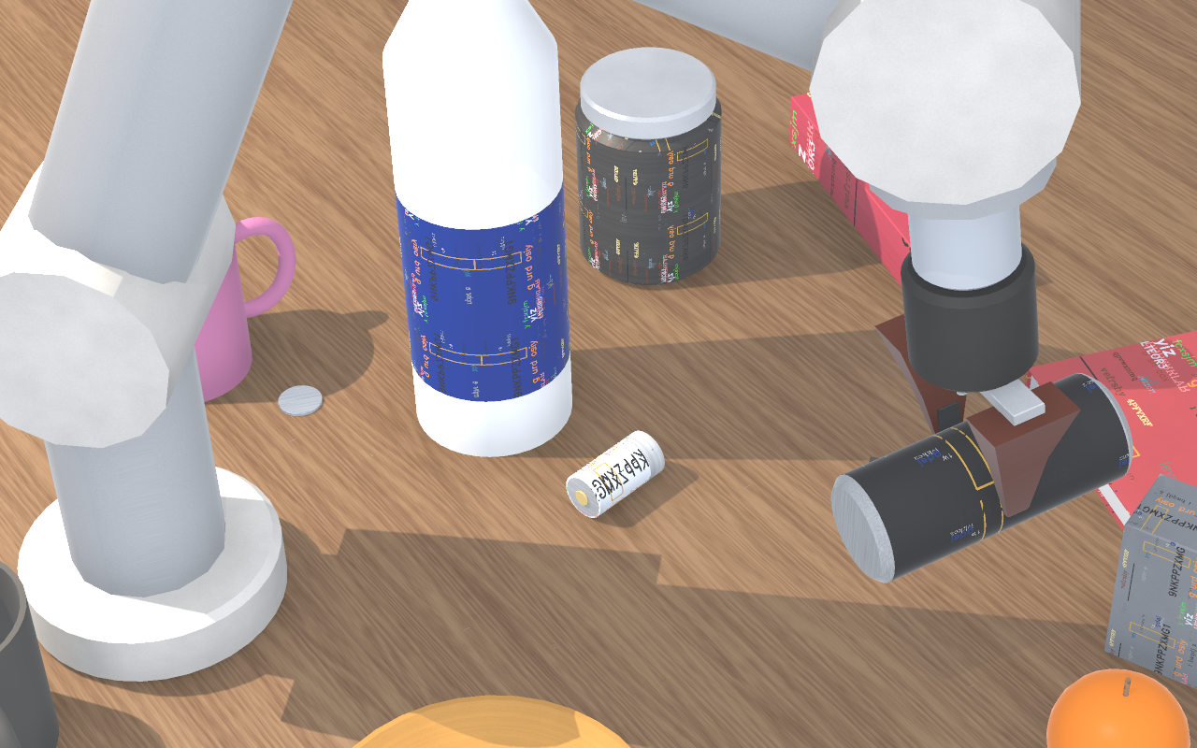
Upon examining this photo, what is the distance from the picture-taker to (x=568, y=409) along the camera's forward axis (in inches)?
52.01

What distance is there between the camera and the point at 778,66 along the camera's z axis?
1599mm

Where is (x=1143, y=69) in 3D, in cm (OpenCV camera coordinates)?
(36.4, -20.4, 158.5)

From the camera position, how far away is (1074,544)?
123.9 cm

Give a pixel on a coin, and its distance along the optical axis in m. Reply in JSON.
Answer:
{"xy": [300, 400], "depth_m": 1.340}

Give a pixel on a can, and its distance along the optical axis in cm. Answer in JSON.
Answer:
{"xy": [959, 490], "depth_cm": 106.1}

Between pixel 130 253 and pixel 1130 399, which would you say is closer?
pixel 130 253

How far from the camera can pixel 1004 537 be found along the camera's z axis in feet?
4.082

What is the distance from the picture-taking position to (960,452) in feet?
3.506

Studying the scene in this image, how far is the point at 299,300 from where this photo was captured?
1.415 metres

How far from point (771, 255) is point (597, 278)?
0.354 feet

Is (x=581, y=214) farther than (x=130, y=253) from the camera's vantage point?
Yes

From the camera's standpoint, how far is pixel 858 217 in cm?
144.7

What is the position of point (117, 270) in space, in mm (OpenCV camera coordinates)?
(-212, -45, 1042)

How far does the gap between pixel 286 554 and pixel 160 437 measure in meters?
0.149

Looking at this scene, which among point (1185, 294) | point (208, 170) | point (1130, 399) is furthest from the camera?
point (1185, 294)

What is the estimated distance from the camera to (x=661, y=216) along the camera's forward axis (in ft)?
4.521

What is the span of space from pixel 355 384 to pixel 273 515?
150 mm

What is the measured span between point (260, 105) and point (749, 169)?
0.333 meters
